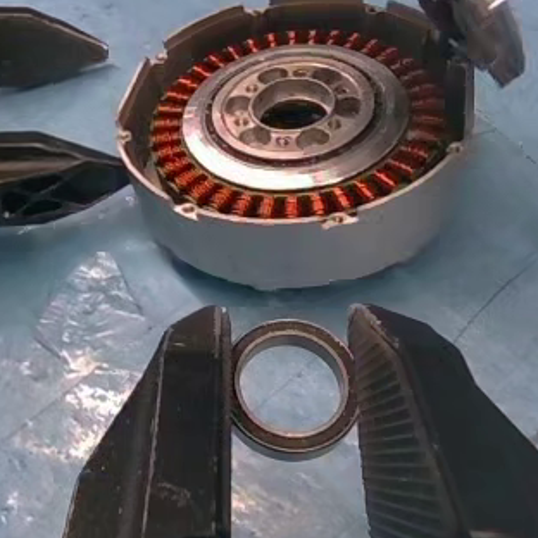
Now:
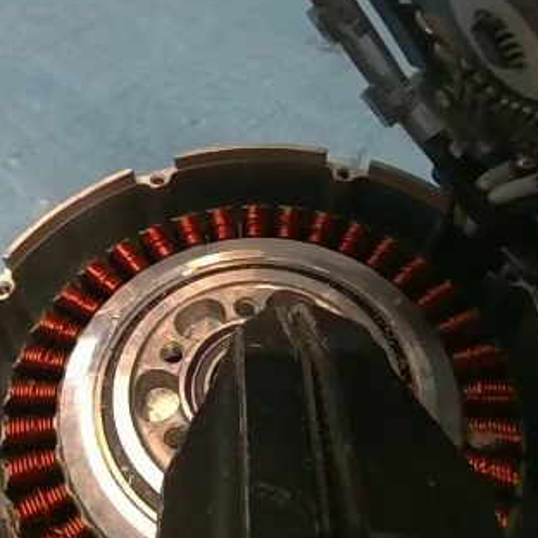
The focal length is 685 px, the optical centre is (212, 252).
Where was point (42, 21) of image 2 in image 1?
out of view
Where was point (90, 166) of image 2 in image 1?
hidden
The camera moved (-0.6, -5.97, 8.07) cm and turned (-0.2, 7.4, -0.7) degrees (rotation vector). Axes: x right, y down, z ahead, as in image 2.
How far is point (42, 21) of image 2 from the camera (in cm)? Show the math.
In image 1: out of view, so can't triangulate
Depth ≈ 22.2 cm
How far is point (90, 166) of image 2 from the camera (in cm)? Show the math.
In image 1: hidden, so can't triangulate
Depth ≈ 17.9 cm
